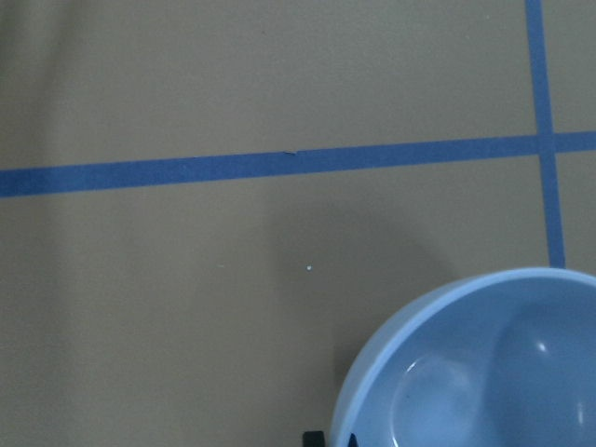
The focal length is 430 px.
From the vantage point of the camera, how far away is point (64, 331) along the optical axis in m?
0.163

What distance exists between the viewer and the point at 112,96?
167mm

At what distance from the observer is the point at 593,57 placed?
0.758 ft

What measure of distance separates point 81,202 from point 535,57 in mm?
226

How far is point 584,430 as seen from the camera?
18.0 cm

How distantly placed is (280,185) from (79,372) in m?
0.108

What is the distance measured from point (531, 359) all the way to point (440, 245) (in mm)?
62

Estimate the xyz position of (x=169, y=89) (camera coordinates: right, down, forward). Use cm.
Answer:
(-5.1, -5.4, 17.3)

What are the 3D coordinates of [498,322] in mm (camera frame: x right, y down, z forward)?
(86, 42, 186)

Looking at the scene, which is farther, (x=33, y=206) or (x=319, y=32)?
(x=319, y=32)

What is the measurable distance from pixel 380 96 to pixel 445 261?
0.084 m

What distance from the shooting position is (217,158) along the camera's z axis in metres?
0.178

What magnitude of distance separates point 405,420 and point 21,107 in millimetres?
199

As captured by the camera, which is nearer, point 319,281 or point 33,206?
point 33,206

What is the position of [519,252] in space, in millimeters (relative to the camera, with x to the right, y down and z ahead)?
(112, 14, 219)

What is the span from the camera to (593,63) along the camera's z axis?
231 mm

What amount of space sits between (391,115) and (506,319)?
0.103 metres

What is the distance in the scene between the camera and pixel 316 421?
0.624 ft

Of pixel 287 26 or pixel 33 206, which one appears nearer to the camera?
pixel 33 206

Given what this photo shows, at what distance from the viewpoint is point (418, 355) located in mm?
190

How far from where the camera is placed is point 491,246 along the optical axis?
0.214 metres
